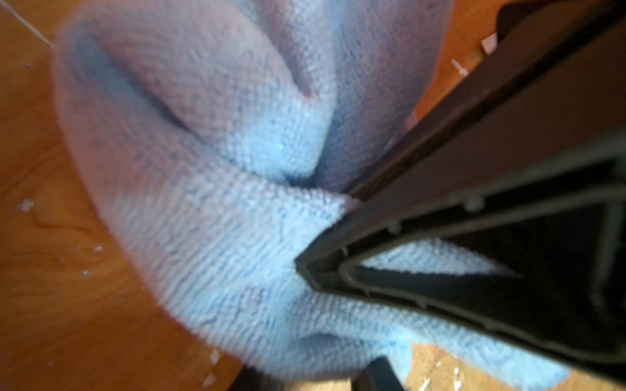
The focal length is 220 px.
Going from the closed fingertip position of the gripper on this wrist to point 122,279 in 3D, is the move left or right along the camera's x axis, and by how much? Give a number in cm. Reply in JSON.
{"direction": "left", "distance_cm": 7.2}

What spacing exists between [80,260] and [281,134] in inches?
3.42

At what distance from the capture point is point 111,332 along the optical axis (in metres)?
0.079

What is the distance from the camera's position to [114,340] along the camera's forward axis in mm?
79

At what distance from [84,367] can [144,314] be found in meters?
0.022

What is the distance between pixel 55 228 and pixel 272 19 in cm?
10.1

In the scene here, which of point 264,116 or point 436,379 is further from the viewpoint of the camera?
point 436,379

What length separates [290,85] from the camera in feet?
0.202

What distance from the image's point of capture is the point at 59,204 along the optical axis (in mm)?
79

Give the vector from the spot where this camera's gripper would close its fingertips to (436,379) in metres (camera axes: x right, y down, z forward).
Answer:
(0.064, 0.043, 0.020)

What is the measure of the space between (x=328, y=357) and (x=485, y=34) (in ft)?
0.704

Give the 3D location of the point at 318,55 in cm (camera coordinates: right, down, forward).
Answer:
(0.1, -3.8, 6.6)

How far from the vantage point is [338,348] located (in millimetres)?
67

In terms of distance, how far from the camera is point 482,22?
0.158 metres

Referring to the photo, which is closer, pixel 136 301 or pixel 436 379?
pixel 136 301

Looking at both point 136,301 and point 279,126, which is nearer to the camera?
point 279,126

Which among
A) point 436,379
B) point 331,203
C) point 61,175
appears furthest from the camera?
point 436,379

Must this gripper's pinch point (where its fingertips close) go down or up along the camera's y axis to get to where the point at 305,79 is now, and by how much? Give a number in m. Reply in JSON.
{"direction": "up", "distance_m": 0.081}

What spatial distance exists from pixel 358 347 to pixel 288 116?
69 millimetres

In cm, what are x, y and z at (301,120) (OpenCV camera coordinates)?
(-0.4, -1.9, 6.3)

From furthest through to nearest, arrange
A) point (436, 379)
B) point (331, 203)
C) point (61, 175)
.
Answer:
point (436, 379) → point (61, 175) → point (331, 203)

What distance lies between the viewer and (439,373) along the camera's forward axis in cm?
11.6

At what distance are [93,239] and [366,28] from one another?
0.122 metres

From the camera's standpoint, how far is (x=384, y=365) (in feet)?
0.199

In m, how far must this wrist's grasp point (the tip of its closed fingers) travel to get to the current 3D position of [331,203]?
0.061

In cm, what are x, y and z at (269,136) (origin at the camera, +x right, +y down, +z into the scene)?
(-1.2, -1.4, 6.0)

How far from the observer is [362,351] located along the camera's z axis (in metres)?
0.067
